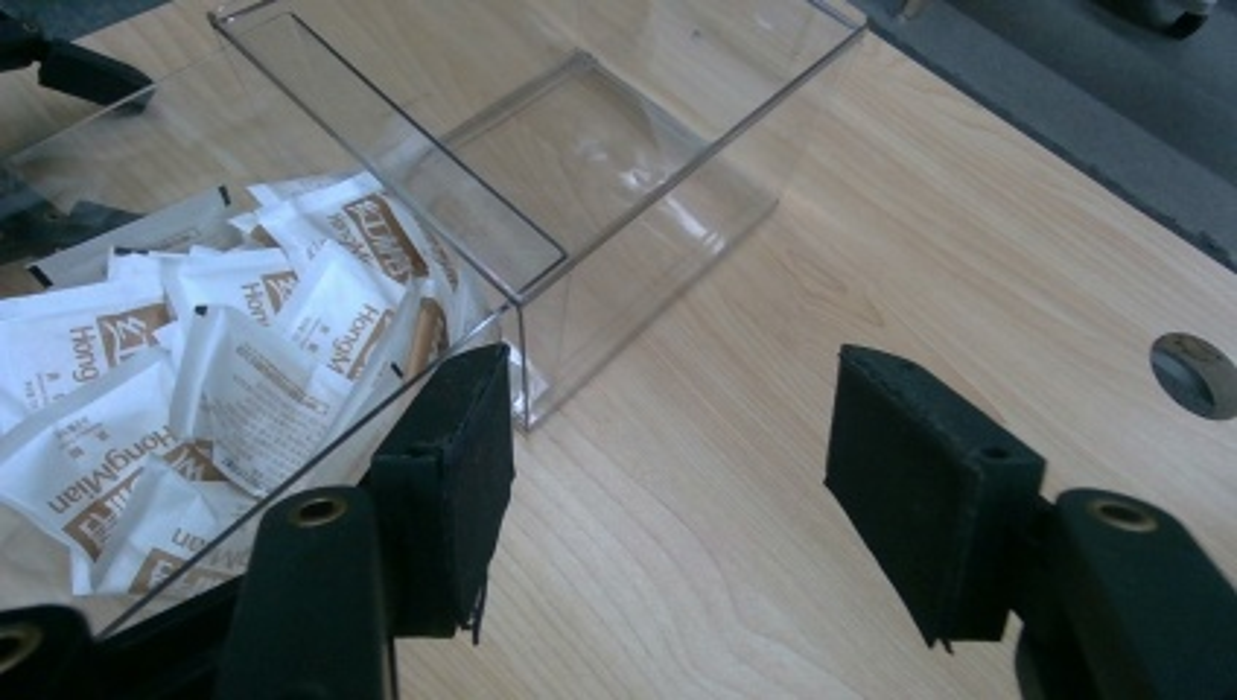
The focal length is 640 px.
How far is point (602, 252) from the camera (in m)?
0.20
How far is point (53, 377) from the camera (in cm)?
19.7
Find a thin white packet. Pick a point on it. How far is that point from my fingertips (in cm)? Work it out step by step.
Where the fingertips would meet: pixel (667, 398), depth ≈ 11.2 cm
Thin white packet: pixel (261, 398), depth ≈ 19.9 cm
Forward = object depth − fingertip depth = 19.9 − 11.2 = 8.7 cm
Right of the fingertips ≈ -12.1 cm
Down from the fingertips ≈ 0.6 cm
Total distance = √(forward² + right² + down²) = √(8.7² + (-12.1)² + 0.6²) = 14.9 cm
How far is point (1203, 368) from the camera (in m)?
0.34
